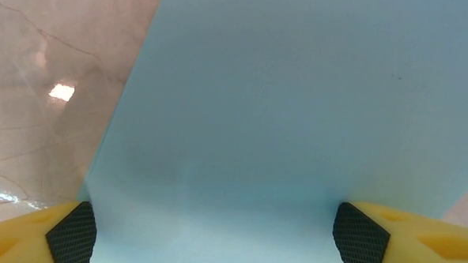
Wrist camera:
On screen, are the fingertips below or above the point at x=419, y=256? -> In the photo, the fingertips are above the point at x=419, y=256.
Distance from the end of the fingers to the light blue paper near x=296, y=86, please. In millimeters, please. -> Estimated at 46 millimeters.
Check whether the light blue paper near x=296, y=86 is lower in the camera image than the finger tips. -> No.
